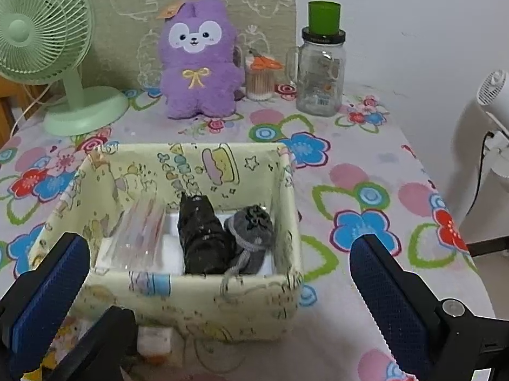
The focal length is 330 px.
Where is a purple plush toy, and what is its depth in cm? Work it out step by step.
Position in the image: (200, 66)
Edges: (160, 60), (233, 56)
Size in pixels = √((233 − 160)² + (60 − 56)²) = 73 px
Real size ≈ 12.7 cm
Depth = focal length × real size ÷ size in pixels = 330 × 12.7 ÷ 73 = 57.4 cm
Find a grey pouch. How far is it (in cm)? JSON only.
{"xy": [252, 228], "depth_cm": 27.1}
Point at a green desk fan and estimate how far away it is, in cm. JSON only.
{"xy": [38, 45], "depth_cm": 41.9}
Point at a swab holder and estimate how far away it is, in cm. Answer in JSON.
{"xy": [260, 80], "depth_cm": 58.2}
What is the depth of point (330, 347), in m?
0.228
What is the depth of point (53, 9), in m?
0.398
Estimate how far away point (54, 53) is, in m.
0.435
